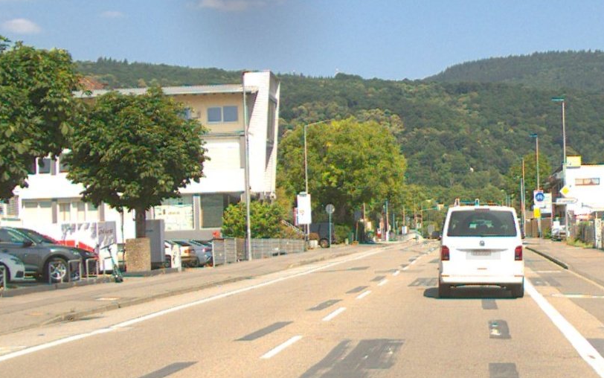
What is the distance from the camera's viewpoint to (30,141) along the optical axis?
32.3 meters

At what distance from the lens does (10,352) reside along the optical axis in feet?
62.1

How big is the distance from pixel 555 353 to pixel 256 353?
385cm

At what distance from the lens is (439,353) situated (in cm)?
1469

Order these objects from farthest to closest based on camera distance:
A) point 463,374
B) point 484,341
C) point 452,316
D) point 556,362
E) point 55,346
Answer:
point 452,316 > point 55,346 > point 484,341 > point 556,362 > point 463,374

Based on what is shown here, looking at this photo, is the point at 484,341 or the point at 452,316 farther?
the point at 452,316

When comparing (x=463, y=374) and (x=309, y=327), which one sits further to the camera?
(x=309, y=327)

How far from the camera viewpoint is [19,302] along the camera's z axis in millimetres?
30692

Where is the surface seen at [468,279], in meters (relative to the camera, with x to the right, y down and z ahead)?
(3.50, 1.82, 25.18)

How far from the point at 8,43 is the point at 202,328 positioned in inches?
577

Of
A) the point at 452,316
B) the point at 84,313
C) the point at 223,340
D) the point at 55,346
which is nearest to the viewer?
the point at 223,340

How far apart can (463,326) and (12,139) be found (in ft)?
51.3

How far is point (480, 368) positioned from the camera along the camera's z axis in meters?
13.3

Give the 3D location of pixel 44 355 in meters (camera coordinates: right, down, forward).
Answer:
(-3.65, 2.28, 17.83)

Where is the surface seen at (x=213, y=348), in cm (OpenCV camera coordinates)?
(-119, 208, 1668)

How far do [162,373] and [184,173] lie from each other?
32.9 m

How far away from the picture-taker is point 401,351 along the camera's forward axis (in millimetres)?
15017

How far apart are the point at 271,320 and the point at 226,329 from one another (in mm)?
1757

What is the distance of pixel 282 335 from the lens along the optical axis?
18.1 metres

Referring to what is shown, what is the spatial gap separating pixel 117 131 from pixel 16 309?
58.2ft

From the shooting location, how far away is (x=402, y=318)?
2066 centimetres

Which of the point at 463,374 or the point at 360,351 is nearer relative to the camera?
the point at 463,374

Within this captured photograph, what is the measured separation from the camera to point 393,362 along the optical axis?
13816 millimetres
